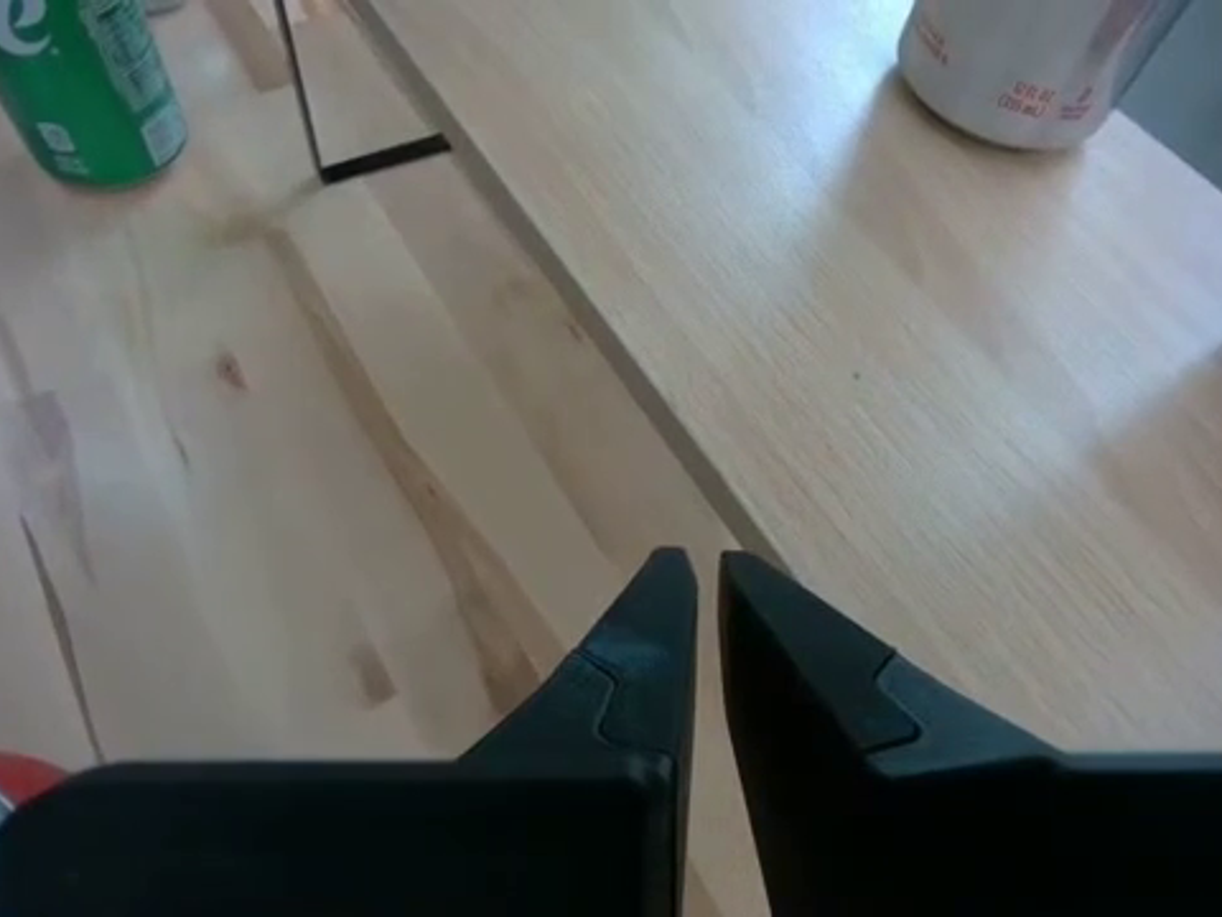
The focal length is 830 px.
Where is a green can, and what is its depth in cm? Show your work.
Pixel: (70, 54)
Edges: (4, 105), (157, 49)
Apparent size = sqrt((157 - 4)^2 + (105 - 49)^2) = 163 px
Actual size: about 6.3 cm
Distance = focal length * actual size / apparent size = 830 * 6.3 / 163 = 32.1 cm
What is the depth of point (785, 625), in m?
0.081
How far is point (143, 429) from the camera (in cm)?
31.5
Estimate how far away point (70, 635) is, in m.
0.273
